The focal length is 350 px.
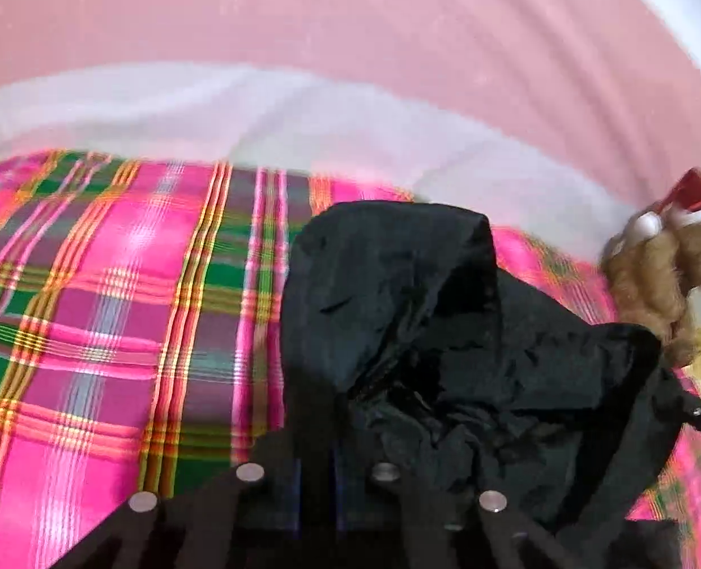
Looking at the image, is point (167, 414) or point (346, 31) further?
point (346, 31)

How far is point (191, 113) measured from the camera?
418 millimetres

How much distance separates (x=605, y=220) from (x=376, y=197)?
1.853 feet

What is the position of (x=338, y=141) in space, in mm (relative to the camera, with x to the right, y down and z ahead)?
(-14, -213, 487)

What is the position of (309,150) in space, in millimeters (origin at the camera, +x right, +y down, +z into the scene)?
(-57, -200, 491)

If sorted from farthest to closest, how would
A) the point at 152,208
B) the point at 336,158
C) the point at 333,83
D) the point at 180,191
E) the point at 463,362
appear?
the point at 336,158 → the point at 333,83 → the point at 180,191 → the point at 152,208 → the point at 463,362

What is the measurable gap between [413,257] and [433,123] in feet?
1.373

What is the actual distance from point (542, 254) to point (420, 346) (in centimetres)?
53.3

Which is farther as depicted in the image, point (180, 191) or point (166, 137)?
point (166, 137)

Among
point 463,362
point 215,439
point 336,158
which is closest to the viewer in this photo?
point 463,362

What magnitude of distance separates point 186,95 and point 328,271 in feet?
1.401

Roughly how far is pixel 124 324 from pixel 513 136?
23.58 inches

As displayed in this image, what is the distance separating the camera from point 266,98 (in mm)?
428

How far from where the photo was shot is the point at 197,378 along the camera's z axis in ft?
0.758

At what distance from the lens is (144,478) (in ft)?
0.535

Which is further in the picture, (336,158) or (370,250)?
(336,158)

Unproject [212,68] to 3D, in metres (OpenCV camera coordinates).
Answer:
(-0.179, -0.302, 0.384)

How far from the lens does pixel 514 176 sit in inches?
21.75

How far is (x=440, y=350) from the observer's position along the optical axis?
180mm

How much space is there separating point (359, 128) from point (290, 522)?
50.4 cm

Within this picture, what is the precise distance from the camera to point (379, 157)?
513 mm

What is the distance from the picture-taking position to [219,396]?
0.744ft

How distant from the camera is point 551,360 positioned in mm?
202
